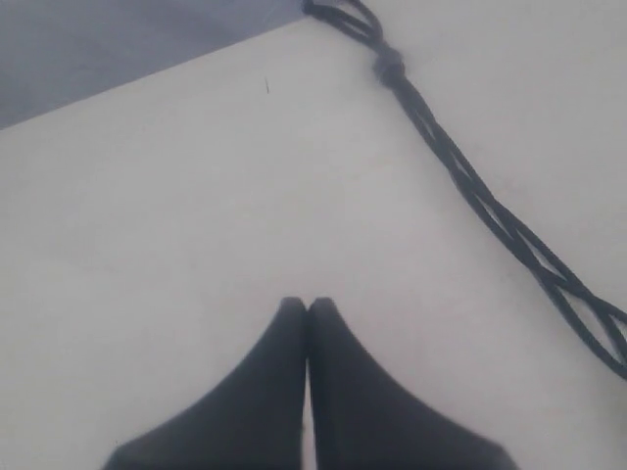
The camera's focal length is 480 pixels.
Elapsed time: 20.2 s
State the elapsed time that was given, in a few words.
20.2 s
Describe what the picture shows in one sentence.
A dark, knotted cord lies across a plain whitish surface, with dark gripper fingers at the bottom and a bluish-grey area in the top left corner.
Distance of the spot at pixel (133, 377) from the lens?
0.359m.
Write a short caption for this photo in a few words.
Dark knotted cord on pale surface
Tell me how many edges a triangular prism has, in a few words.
Nine edges
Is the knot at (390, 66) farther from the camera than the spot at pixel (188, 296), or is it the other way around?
The knot at (390, 66).
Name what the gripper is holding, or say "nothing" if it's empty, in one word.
Nothing
